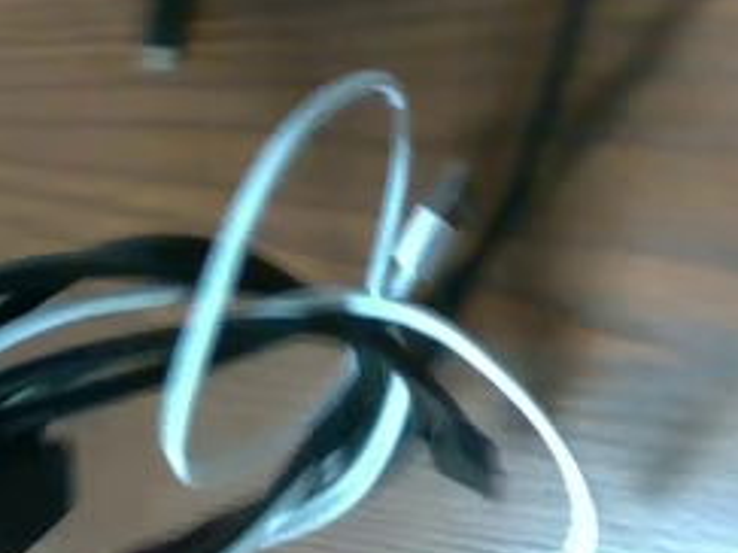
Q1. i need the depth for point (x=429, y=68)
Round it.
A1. 26 cm.

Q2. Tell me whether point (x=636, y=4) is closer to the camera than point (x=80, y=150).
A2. Yes.

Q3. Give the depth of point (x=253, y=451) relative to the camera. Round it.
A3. 30 cm.

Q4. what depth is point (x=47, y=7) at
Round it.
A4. 33 cm.

